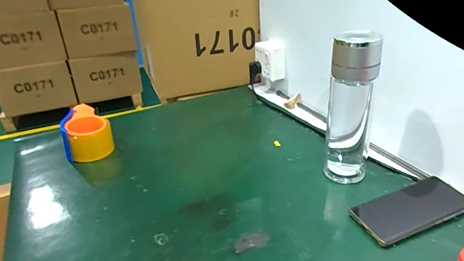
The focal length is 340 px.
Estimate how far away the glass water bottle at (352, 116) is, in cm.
54.9
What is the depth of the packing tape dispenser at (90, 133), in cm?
72.1
